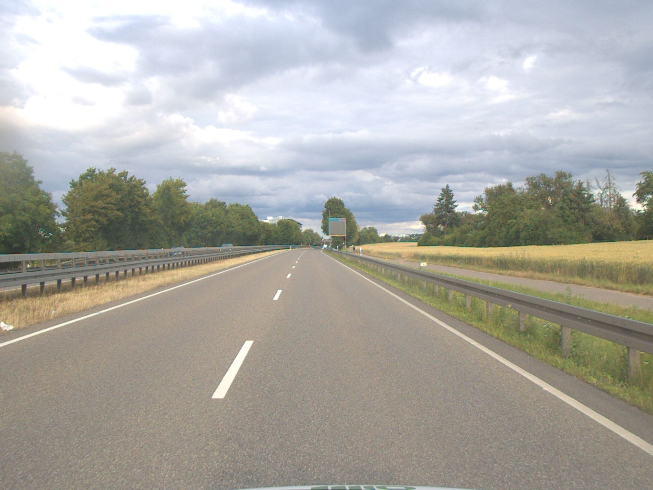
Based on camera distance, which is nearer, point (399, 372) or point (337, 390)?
point (337, 390)

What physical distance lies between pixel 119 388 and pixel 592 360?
231 inches

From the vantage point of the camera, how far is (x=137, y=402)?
6409mm

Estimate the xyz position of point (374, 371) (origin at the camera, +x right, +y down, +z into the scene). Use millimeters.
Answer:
(585, 1466, 8004)

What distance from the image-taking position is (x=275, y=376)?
7.67m

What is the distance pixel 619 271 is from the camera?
26439 millimetres

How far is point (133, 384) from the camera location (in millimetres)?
7114

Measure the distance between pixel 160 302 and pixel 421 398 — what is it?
463 inches

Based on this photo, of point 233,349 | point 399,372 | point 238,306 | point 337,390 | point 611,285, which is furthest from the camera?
point 611,285

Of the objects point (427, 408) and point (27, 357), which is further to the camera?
point (27, 357)

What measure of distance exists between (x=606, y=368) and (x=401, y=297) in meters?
11.2

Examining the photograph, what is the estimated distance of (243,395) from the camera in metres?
6.73

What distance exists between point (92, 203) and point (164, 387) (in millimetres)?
59473

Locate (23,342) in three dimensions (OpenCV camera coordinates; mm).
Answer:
(-4637, 1424, 10115)

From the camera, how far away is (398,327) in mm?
12325

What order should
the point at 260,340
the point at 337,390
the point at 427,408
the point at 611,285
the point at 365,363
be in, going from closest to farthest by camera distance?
the point at 427,408
the point at 337,390
the point at 365,363
the point at 260,340
the point at 611,285

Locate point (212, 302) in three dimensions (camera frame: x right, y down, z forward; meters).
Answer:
(-3.00, 1.44, 17.38)

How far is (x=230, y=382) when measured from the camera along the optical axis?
7.32 meters

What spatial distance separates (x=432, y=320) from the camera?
44.3ft

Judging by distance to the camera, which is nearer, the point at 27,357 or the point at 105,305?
the point at 27,357

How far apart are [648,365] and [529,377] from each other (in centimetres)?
132

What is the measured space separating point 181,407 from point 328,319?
7488 mm

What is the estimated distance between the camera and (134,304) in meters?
16.4
